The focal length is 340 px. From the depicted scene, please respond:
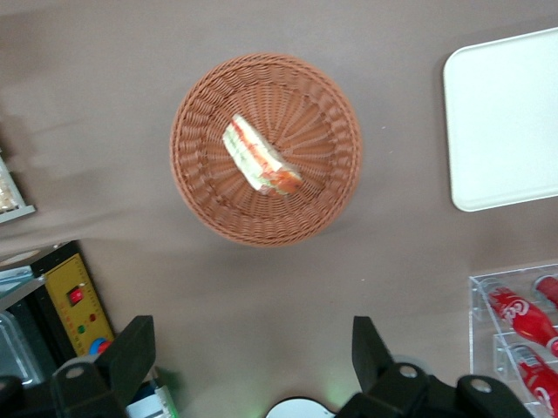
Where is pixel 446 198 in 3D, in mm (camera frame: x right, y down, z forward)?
(287, -27, 585)

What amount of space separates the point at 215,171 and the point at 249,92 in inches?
5.50

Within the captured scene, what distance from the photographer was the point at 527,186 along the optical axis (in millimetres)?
575

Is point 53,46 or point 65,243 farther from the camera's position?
point 65,243

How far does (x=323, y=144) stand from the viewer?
55.2 cm

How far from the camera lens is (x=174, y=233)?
61.1 cm

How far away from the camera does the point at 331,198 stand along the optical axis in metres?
0.546

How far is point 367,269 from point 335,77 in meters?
0.339

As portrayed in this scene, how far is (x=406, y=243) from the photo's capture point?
0.608 m

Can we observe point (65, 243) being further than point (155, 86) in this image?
Yes

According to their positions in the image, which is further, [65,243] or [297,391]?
[297,391]

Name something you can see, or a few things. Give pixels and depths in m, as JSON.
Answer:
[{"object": "control box", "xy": [77, 308], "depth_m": 0.575}]

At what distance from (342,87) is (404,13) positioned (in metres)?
0.139

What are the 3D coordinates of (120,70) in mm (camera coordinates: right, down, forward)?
(-257, -229, 538)

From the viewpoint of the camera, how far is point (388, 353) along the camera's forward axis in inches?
4.61

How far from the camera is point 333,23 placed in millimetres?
515

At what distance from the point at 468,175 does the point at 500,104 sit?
4.70 inches

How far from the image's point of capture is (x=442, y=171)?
0.573 metres
